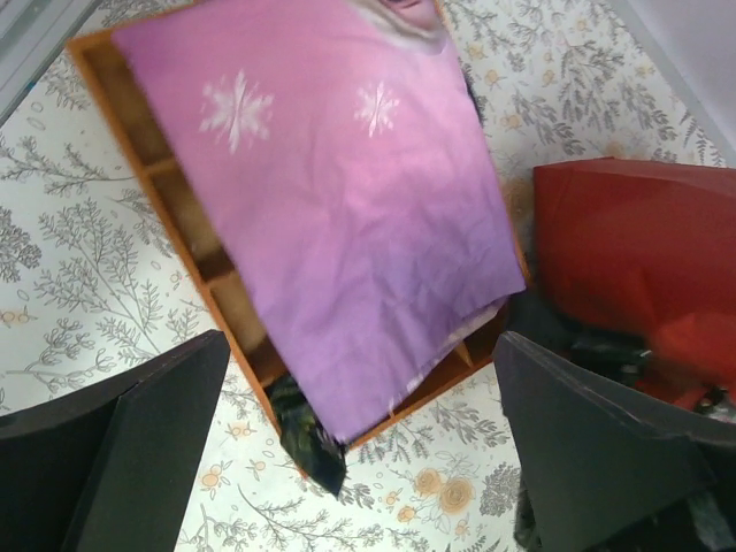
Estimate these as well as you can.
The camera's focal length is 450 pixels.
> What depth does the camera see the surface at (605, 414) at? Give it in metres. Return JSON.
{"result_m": 0.082}
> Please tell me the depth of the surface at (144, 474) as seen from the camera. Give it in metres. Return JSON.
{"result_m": 0.095}
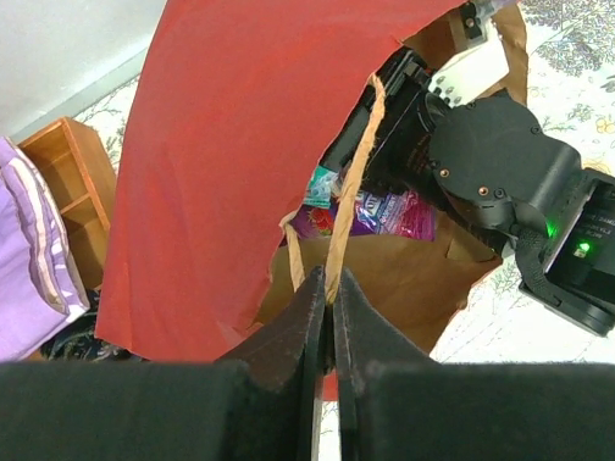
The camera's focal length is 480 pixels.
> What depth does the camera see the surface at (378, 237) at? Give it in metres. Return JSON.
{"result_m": 0.391}
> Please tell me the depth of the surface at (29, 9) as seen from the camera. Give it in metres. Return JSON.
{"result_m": 0.425}
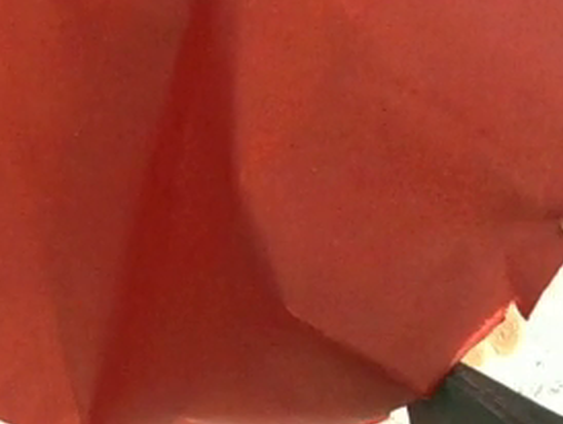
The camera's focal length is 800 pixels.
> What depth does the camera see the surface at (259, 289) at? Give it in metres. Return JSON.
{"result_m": 0.153}
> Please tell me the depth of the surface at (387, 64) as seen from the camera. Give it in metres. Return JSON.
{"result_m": 0.150}
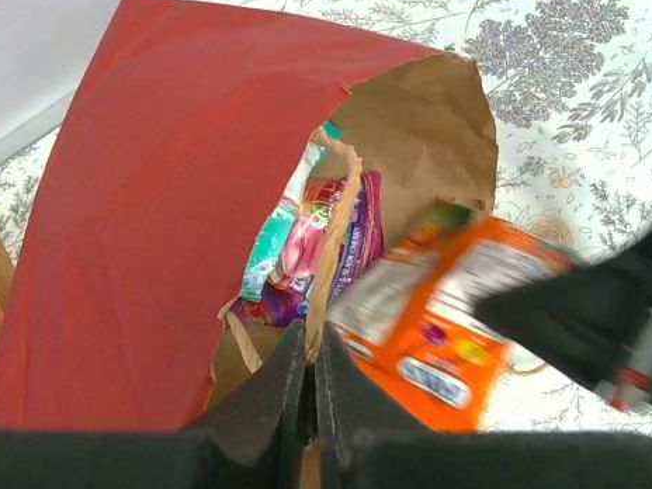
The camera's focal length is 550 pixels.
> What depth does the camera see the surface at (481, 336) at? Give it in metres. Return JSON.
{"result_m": 0.307}
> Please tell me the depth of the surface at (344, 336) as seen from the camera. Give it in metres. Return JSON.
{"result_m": 0.346}
